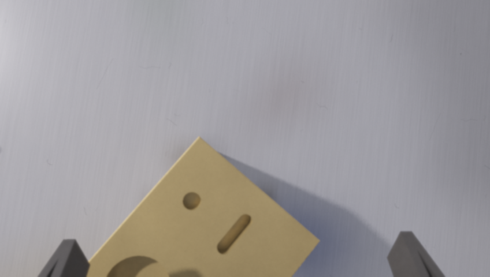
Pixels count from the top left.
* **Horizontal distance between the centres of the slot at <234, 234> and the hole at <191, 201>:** 1 in
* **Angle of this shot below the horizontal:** 81 deg
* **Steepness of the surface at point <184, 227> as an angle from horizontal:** 0 deg
